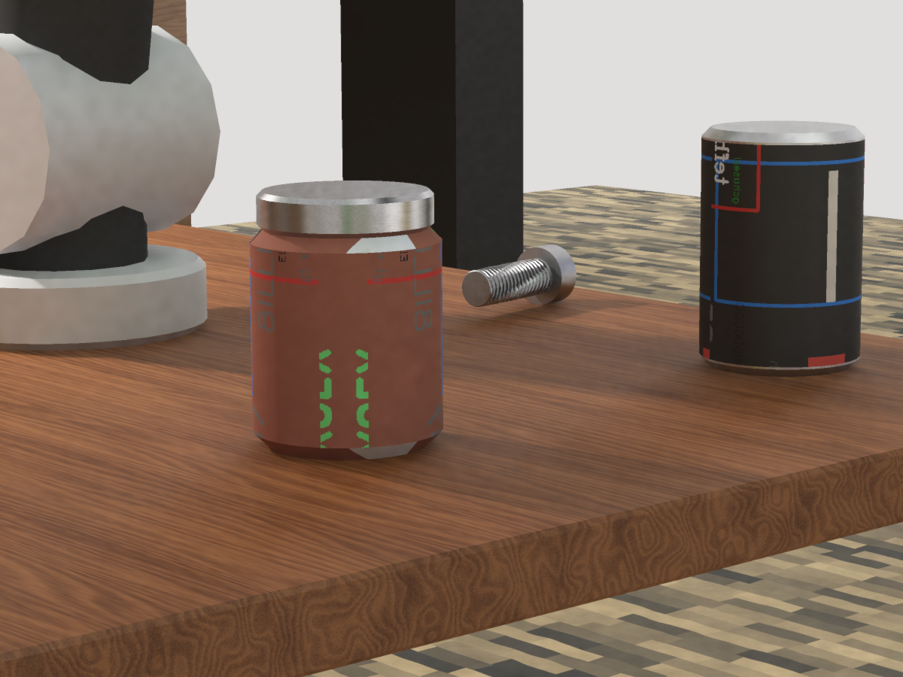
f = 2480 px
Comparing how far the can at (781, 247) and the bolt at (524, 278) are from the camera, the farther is the bolt.
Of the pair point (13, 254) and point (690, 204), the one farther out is point (690, 204).
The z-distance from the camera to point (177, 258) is 4.1 feet.
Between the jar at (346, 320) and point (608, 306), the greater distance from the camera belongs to point (608, 306).
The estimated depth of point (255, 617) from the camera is 2.5 feet.
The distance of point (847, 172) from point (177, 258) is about 1.2 feet.
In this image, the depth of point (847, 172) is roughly 3.6 feet.
